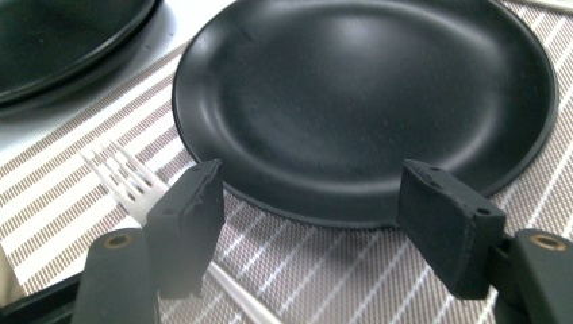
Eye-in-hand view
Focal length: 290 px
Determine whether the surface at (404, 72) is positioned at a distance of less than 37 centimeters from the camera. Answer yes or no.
Yes
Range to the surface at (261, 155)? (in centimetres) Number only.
16.0
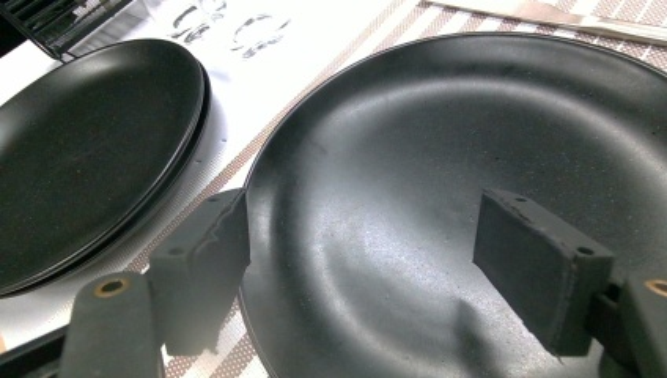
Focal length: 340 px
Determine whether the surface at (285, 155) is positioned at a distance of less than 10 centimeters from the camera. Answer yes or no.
No
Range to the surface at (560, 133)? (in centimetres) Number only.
16.7
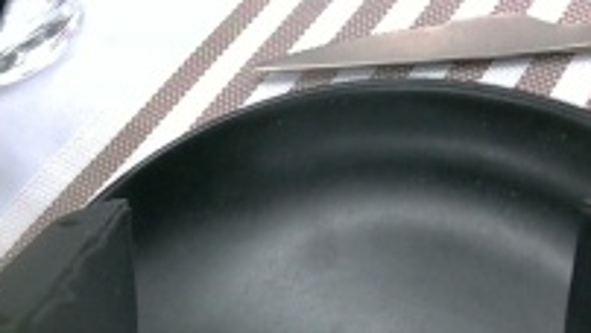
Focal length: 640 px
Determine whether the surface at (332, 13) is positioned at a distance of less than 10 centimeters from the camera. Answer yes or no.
No
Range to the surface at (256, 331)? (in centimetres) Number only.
17.3
